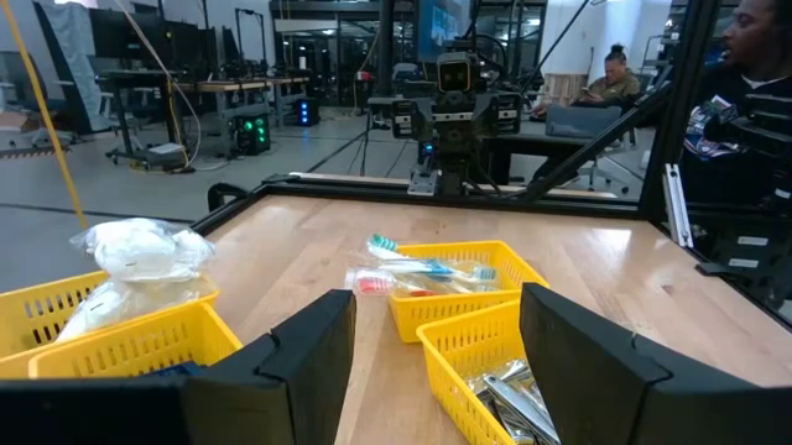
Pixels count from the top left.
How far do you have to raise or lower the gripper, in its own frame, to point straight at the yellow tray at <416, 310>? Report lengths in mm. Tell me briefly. The gripper should go 136 millimetres down.
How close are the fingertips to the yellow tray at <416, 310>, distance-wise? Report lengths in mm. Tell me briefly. My estimate: 251 millimetres.
